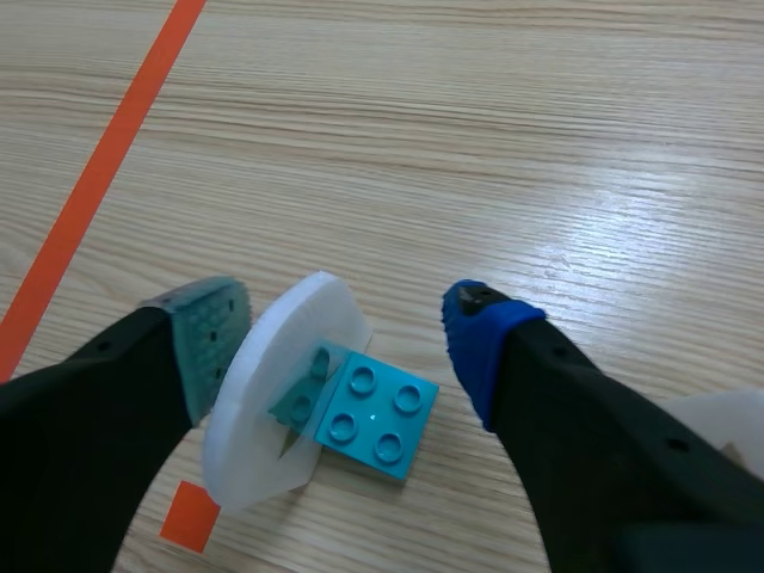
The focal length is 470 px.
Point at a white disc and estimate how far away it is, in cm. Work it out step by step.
Pixel: (316, 315)
Opposite edges: (232, 509), (333, 275)
Size in the image = sqrt((333 - 232)**2 + (509 - 275)**2) = 255 px
True size ~ 6.5 cm
Depth = focal length * true size / size in the image = 470 * 6.5 / 255 = 12.0 cm
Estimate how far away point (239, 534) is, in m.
0.167
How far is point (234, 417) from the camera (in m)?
0.106
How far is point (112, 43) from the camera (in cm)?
26.9
